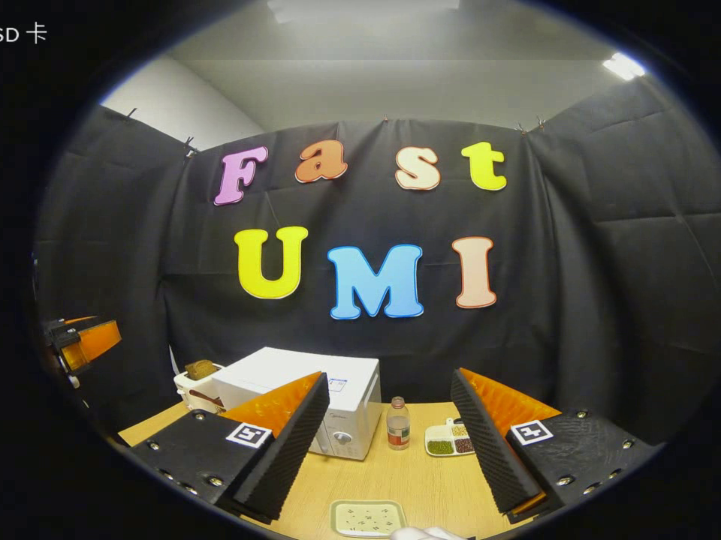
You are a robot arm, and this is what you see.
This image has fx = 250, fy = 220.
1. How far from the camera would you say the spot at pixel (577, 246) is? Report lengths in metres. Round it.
About 0.61 m from the camera.
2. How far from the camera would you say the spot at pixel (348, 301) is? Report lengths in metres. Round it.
About 0.94 m from the camera.
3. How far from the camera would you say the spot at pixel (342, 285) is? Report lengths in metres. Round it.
About 0.94 m from the camera.
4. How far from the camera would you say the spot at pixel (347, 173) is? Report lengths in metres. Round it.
About 0.96 m from the camera.
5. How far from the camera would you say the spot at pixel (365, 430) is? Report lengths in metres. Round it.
About 0.47 m from the camera.
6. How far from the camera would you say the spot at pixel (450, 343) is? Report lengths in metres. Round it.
About 0.87 m from the camera.
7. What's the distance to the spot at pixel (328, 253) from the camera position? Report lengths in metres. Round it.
About 0.96 m from the camera.
